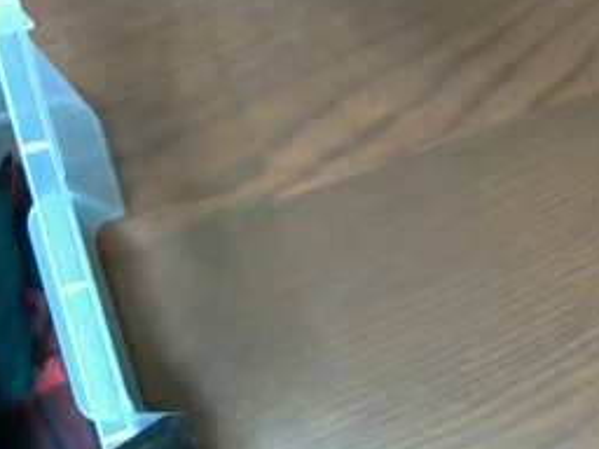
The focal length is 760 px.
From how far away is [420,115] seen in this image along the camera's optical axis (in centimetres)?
40.2

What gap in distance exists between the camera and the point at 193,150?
0.415m

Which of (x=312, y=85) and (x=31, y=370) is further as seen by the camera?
(x=312, y=85)

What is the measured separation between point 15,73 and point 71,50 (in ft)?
0.499

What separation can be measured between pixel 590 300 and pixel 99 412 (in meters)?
0.242

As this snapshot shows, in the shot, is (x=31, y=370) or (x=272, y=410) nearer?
(x=31, y=370)

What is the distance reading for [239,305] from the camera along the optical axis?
0.400 meters

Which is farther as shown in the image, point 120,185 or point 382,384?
point 120,185

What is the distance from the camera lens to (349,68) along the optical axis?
411 mm

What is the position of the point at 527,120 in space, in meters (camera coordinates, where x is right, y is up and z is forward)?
(0.123, 0.056, 0.395)

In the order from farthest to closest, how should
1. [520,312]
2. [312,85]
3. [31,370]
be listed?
[312,85] → [520,312] → [31,370]

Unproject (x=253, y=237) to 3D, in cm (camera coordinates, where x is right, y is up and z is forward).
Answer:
(-2.1, -0.6, 40.4)

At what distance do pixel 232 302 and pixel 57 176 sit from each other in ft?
0.471

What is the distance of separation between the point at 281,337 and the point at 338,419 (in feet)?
0.163

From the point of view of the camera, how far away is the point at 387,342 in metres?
0.388

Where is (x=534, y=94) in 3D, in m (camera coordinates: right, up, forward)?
(0.127, 0.071, 0.396)

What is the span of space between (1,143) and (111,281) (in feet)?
0.298

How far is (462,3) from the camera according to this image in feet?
1.340

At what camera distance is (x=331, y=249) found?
1.306ft

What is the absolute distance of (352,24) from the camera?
414mm

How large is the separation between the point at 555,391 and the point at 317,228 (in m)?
0.149

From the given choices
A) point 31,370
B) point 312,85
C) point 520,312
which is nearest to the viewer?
point 31,370

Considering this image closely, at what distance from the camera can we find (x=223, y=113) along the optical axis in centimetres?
41.5
